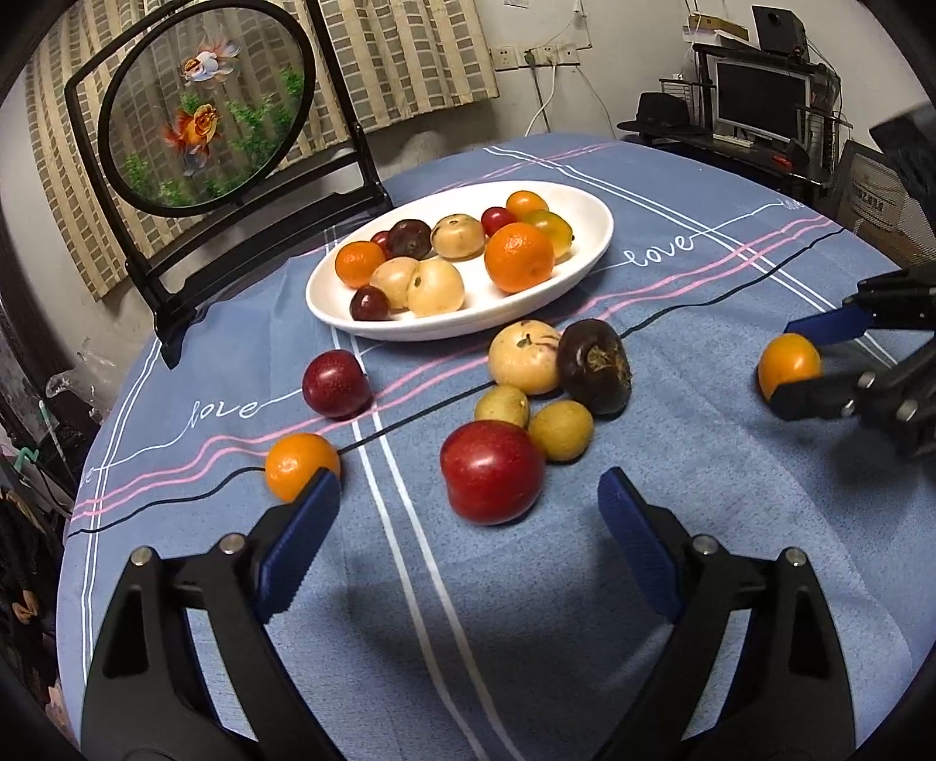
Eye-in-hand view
Which way the dark purple wrinkled fruit at pixel 368,302 moves to reach the round orange fruit at pixel 518,254, left or right in the image: right.
the depth move for the glossy round red fruit at pixel 492,466 to reach the round orange fruit at pixel 518,254, relative to the camera, is farther
Looking at the image, the dark purple wrinkled fruit at pixel 368,302 is positioned relative to the glossy round red fruit at pixel 492,466 in this vertical direction: up.
the white oval ceramic plate at pixel 485,307 is the destination; in depth from the camera, the glossy round red fruit at pixel 492,466 goes farther
To get to the spot where the dark purple wrinkled fruit at pixel 368,302 is, the white oval ceramic plate at pixel 485,307 should go, by the camera's axes, 7.3 centimeters left, 1.1 centimeters up and 3.9 centimeters forward.
The vertical direction in the picture that takes the glossy round red fruit at pixel 492,466 to the round orange fruit at pixel 518,254 is up.
